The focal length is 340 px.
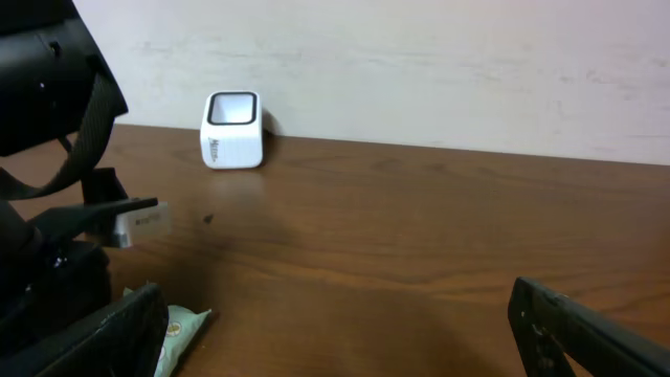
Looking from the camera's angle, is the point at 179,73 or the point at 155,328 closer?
the point at 155,328

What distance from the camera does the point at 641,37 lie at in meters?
0.47

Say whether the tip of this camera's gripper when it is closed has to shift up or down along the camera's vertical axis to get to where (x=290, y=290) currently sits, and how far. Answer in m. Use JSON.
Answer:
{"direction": "down", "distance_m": 0.060}

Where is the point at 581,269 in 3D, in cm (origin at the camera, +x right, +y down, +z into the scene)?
(25.3, 8.4, 34.0)

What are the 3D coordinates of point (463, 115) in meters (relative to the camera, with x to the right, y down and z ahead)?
(0.216, -0.118, 0.558)

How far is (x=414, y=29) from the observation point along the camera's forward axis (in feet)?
1.66

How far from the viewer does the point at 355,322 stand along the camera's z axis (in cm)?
28.3

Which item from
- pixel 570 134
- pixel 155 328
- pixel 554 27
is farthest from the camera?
pixel 570 134

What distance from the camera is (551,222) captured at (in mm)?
409

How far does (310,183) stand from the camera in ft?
1.56

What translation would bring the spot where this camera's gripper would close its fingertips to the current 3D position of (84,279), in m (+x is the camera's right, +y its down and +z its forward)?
(-0.128, 0.013, 0.080)

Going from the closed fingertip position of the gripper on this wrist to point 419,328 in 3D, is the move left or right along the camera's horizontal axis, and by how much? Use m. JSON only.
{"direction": "right", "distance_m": 0.072}

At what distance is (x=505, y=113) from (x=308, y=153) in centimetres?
32.6

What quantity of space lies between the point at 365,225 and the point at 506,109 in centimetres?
32.9

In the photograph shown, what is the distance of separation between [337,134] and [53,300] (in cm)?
49.2

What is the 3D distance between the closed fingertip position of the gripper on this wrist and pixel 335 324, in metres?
0.20

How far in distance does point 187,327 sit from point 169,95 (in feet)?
1.62

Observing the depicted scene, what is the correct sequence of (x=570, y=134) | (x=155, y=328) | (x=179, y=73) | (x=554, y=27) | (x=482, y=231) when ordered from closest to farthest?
(x=155, y=328) → (x=482, y=231) → (x=554, y=27) → (x=570, y=134) → (x=179, y=73)

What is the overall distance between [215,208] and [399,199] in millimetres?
234

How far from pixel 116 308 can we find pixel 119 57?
660 mm

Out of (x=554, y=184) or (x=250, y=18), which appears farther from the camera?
(x=250, y=18)

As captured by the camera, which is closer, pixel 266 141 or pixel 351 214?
pixel 351 214

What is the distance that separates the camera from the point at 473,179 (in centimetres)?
49.8

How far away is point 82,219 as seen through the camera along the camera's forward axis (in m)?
0.20

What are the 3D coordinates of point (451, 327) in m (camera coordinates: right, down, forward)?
(0.099, 0.116, 0.280)

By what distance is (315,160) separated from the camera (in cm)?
53.7

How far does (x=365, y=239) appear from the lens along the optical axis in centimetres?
37.6
